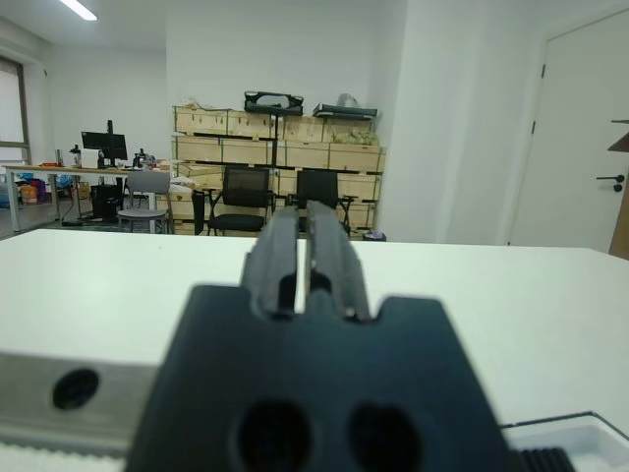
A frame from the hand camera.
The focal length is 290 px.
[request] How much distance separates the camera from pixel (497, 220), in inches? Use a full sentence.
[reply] Seen from the camera, pixel (497, 220) lies at a depth of 101.1 in.
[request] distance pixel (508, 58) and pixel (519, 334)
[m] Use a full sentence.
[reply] Measured in 3D, the distance from pixel (508, 58) to pixel (519, 334) is 2.896 m.
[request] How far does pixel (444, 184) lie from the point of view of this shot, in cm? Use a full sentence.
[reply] Seen from the camera, pixel (444, 184) lies at a depth of 262.6 cm.
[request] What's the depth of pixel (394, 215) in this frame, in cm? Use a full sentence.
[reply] The distance between the lens and pixel (394, 215) is 276.0 cm.
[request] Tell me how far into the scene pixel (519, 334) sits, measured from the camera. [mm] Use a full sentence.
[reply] Pixel (519, 334) sits 340 mm from the camera.
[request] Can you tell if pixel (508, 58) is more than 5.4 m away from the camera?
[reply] No.
